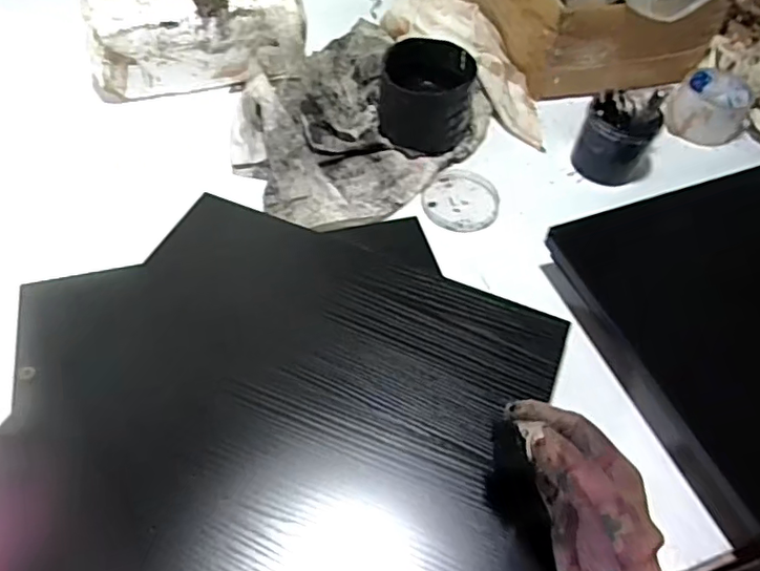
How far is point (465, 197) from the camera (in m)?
0.671
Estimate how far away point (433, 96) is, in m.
0.665
